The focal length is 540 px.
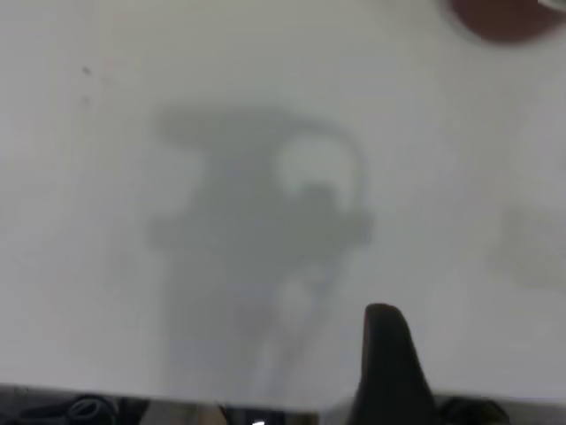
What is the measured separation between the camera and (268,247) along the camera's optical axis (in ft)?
1.316

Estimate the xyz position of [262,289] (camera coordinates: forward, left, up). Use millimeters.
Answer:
(403, 20, -53)

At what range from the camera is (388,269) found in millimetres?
403

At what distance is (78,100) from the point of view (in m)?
0.392

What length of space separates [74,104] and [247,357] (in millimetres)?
223

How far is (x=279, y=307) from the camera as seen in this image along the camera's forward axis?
1.327 ft

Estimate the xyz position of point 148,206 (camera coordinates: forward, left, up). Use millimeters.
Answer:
(398, 103, 9)

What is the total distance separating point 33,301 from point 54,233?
0.175ft

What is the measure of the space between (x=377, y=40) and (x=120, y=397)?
0.323 m

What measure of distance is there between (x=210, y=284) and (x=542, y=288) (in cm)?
24.6

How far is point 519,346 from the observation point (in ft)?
1.337

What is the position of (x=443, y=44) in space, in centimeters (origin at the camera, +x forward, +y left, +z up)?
(39.3, -11.1, 12.5)

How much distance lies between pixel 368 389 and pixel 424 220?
0.323 m

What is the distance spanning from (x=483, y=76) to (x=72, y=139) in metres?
0.299

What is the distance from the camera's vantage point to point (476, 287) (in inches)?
15.92

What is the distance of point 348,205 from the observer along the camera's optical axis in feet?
1.311

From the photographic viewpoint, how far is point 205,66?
0.392 m

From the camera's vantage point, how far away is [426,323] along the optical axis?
0.406 meters
